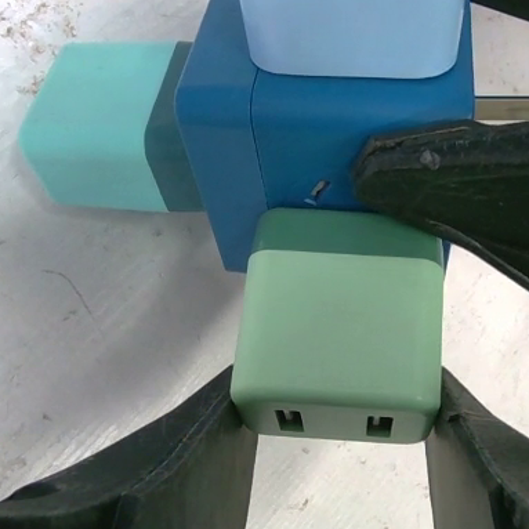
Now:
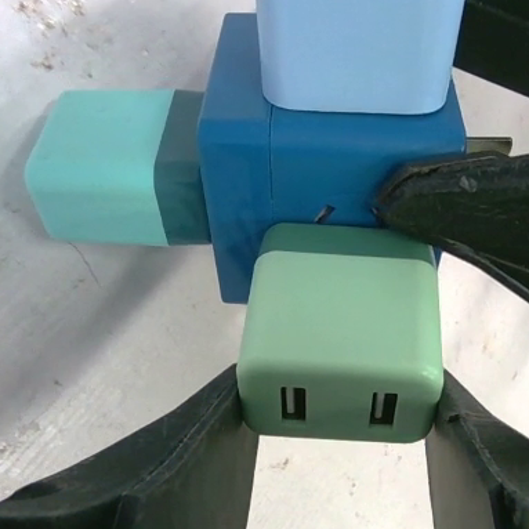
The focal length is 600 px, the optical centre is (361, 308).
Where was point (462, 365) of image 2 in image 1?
[520, 398]
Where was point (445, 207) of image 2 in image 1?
moved
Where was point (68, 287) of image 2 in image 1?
[58, 320]
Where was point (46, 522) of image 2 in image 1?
on the gripper
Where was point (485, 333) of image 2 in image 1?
out of view
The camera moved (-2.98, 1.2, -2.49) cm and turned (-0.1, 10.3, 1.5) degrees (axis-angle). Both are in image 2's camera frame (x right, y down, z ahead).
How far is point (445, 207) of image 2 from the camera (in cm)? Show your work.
In image 1: it moved, so can't triangulate
Depth by eye ≈ 12.8 cm
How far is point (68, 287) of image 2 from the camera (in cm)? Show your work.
In image 1: (58, 320)
Lens distortion: small
With the camera's turn undone = (58, 320) rotated by (0.1, -10.3, -1.5) degrees = (-92, 331)
Shift in x = -92 - 68 = -160 px
Pixels from centre = -92 - 361 = -453 px
Depth = (focal length · move right - pixels from centre · move ahead) / shift = (600 · (-2.98) - (-453) · (-2.49)) / (-160) = (-1788 - 1127.97) / (-160) = -2915.97 / (-160) = 18.2 cm
